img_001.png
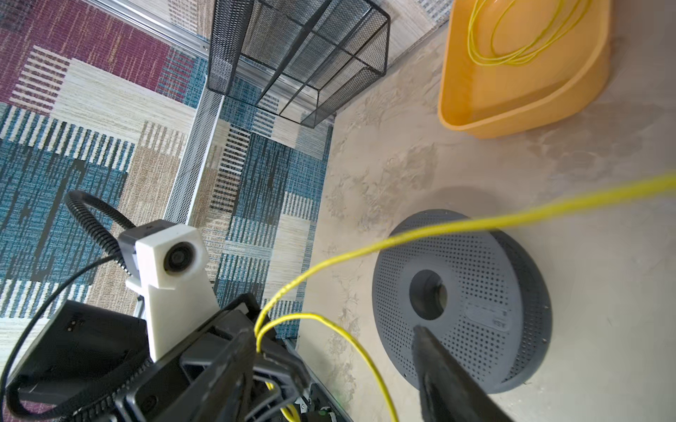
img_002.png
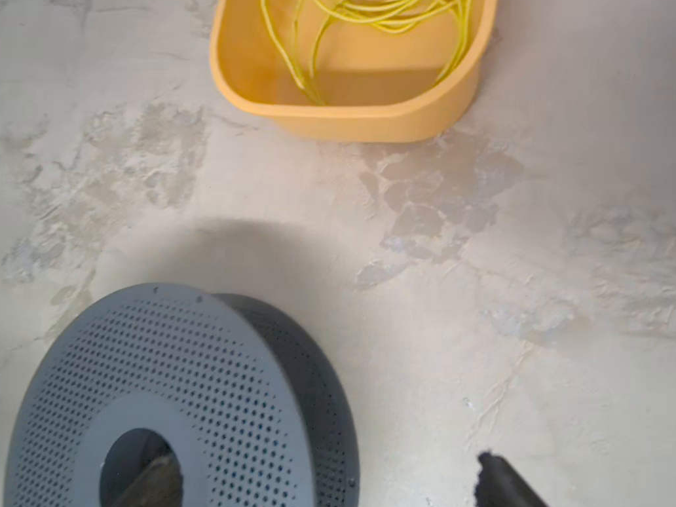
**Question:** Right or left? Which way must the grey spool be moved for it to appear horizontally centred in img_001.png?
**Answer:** left

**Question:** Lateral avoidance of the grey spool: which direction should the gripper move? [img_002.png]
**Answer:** right

